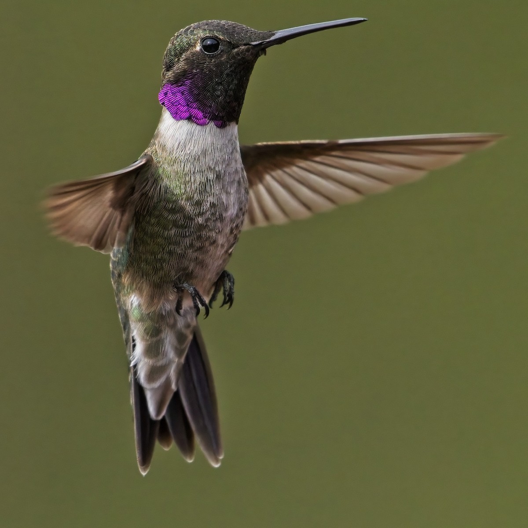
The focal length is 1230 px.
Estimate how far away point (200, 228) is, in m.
0.203
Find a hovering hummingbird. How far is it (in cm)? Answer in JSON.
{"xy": [210, 214], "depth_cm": 20.2}
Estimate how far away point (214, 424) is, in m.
0.243
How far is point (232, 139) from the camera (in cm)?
20.4
